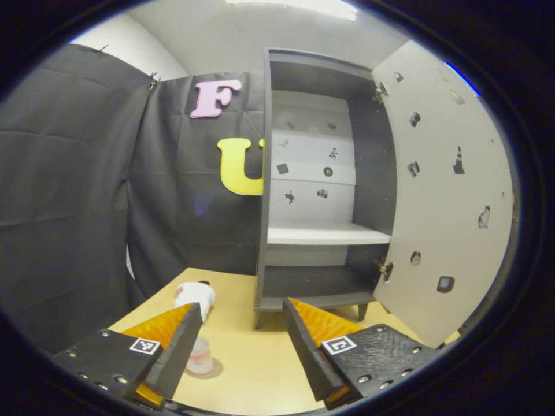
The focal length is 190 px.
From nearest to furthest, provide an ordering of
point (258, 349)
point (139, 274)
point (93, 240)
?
1. point (258, 349)
2. point (93, 240)
3. point (139, 274)

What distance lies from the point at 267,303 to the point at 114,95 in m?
1.298

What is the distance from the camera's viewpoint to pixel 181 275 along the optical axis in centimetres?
76.4

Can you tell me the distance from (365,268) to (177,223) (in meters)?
0.877

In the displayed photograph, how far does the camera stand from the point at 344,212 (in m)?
0.723

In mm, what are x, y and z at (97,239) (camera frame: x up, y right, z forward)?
(-163, -806, 533)

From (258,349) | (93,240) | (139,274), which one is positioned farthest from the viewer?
(139,274)

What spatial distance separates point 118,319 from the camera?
0.530 meters

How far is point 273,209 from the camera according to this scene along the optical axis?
0.702 meters

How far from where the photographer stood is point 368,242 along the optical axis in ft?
1.443

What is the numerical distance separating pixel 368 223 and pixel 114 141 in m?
1.217

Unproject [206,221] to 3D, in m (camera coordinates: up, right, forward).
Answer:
(-0.075, -0.343, 0.841)

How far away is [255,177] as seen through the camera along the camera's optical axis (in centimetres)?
84.5

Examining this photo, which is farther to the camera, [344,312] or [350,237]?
[344,312]

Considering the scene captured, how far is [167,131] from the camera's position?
799 millimetres

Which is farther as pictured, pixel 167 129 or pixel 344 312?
pixel 167 129

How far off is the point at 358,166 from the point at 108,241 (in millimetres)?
1186

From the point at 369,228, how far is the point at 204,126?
0.916 m

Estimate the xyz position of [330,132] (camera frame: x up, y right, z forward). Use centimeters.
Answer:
(35.5, 23.6, 69.4)

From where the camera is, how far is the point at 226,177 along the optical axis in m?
0.833

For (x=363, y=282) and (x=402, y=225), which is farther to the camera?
(x=363, y=282)

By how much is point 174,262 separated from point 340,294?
0.822m

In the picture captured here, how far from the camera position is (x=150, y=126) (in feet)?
2.511
